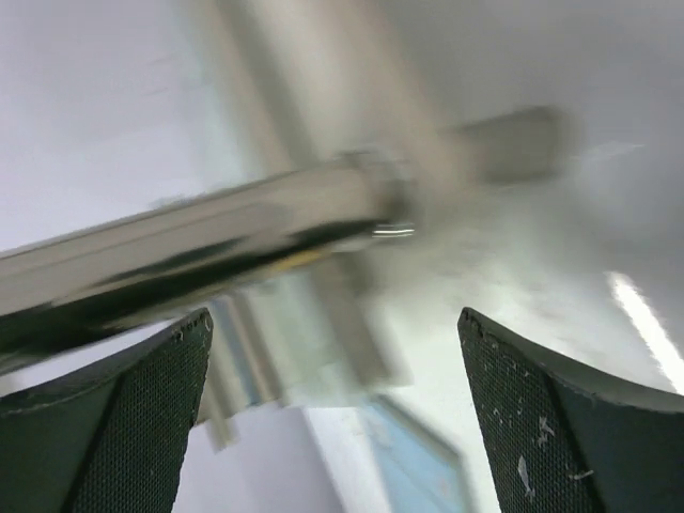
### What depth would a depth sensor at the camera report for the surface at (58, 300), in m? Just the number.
0.093

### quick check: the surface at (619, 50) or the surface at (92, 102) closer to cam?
surface at (619, 50)

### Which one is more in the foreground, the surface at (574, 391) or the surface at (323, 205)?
surface at (574, 391)

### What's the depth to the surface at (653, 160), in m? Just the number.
0.110

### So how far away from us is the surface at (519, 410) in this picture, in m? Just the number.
0.098

